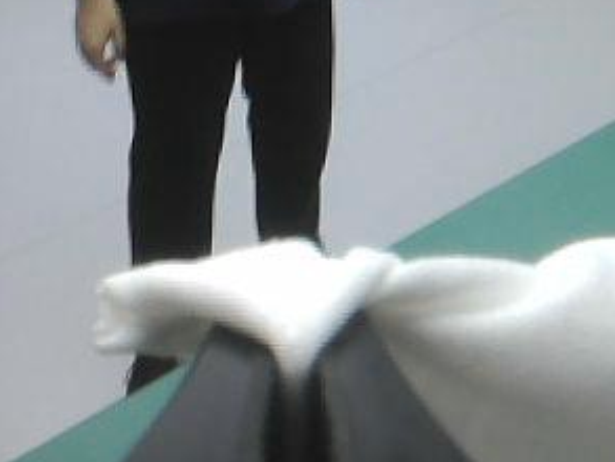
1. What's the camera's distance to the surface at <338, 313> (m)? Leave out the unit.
0.11
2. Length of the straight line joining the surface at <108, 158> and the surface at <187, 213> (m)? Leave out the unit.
1.36
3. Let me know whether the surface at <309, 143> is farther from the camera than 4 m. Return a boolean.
false
